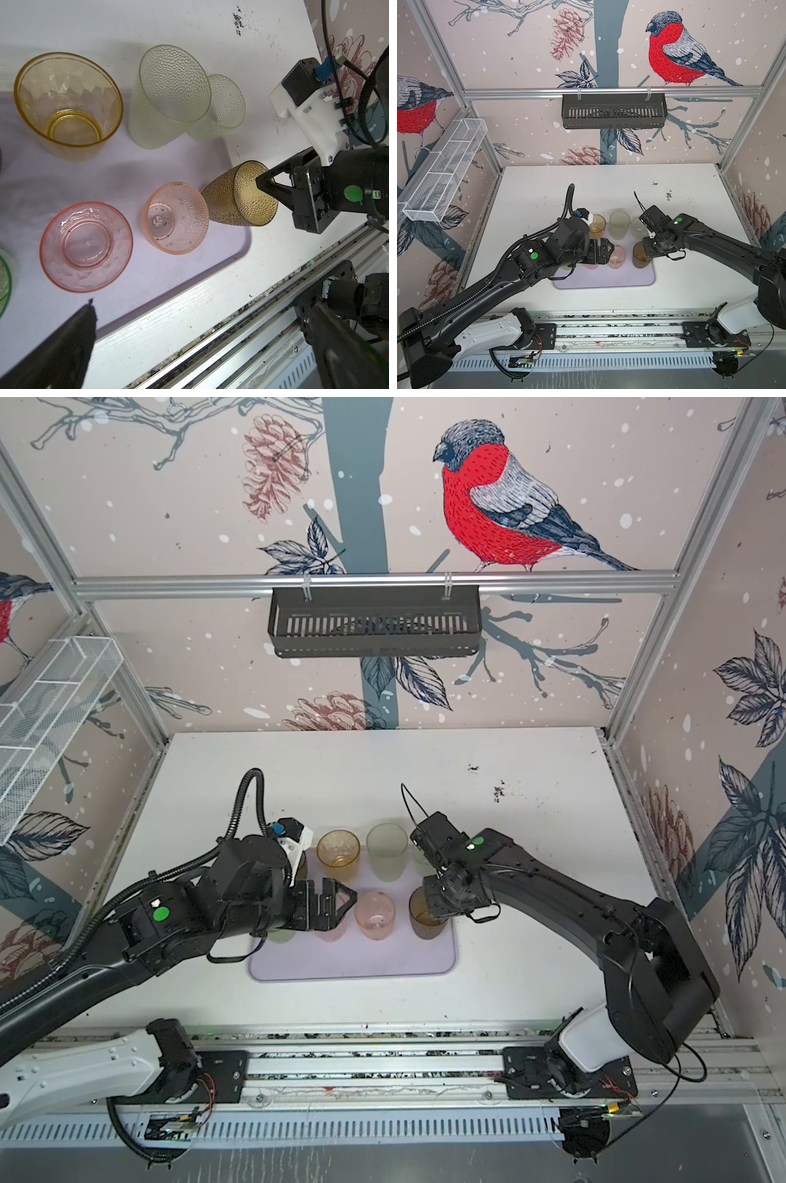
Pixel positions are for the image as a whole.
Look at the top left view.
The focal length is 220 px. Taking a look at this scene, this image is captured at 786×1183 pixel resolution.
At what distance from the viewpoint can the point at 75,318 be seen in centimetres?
8.5

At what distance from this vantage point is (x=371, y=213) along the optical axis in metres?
0.184

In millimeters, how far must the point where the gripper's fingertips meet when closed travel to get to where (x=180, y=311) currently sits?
237

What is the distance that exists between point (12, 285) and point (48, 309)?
0.087m

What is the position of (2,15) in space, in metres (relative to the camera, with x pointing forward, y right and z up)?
(0.263, -0.227, 0.199)

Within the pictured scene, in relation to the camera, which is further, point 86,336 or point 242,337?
point 242,337

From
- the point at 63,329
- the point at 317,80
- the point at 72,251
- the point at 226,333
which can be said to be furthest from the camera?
the point at 226,333

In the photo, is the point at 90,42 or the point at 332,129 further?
the point at 90,42

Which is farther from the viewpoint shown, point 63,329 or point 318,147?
point 318,147

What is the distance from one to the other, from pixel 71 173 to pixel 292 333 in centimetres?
42.6

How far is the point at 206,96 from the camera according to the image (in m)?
0.241

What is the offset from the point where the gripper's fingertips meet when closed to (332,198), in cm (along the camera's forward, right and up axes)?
(11.0, 13.0, 4.5)

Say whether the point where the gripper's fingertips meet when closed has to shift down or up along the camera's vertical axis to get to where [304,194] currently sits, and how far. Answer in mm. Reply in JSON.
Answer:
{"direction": "up", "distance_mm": 49}

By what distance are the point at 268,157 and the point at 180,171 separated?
0.642ft

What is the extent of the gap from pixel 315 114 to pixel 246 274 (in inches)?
10.12

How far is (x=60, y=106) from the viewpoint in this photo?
0.851 ft

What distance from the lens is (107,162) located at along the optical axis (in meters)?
0.290

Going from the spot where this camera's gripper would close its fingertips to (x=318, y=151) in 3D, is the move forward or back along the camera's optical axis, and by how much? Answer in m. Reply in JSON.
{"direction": "forward", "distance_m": 0.108}

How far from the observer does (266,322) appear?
0.374 meters

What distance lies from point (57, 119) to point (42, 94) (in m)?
0.050

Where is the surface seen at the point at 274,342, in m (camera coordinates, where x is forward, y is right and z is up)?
(0.375, 0.137, -0.236)

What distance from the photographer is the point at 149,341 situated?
0.284 metres

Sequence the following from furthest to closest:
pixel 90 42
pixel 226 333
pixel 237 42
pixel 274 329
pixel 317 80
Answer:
pixel 237 42 → pixel 274 329 → pixel 226 333 → pixel 90 42 → pixel 317 80

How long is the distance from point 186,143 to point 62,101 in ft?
0.553

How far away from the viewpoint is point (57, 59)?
19.8 cm

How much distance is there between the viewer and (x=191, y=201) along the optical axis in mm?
270

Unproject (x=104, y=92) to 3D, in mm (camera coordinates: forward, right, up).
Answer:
(231, -94, 100)
